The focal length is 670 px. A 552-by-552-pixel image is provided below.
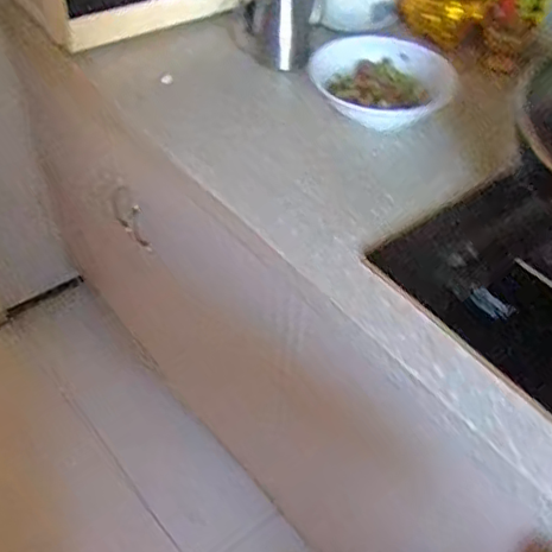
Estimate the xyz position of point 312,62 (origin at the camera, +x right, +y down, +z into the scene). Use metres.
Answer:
(0.050, -0.289, 0.912)

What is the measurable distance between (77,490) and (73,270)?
1.784 feet

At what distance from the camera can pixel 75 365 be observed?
1.65 meters

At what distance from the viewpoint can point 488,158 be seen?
2.821 feet

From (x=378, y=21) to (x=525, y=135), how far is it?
0.48 meters

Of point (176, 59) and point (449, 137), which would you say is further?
point (176, 59)

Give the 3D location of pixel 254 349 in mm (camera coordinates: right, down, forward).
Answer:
(-31, 111, 1017)

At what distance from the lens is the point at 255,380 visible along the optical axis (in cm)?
104.4

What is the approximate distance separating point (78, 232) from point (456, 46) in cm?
96.1

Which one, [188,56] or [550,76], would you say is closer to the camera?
[550,76]

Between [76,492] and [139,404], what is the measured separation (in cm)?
26.8

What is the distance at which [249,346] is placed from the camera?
3.353 feet

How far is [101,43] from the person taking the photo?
101.0 cm

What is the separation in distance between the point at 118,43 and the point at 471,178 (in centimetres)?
56.0

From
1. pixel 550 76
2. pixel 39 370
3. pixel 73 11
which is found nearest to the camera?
pixel 550 76

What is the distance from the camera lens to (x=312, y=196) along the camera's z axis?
0.81 m

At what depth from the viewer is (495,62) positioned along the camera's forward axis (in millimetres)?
1019

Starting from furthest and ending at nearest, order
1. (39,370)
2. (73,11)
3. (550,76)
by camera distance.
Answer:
(39,370)
(73,11)
(550,76)

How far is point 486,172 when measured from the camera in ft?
2.81

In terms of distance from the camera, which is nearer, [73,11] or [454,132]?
[454,132]

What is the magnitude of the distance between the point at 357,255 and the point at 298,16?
1.507 ft

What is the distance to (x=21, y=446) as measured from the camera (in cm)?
165.8

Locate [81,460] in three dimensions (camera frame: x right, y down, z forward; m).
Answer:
(-0.480, 0.456, 1.697)
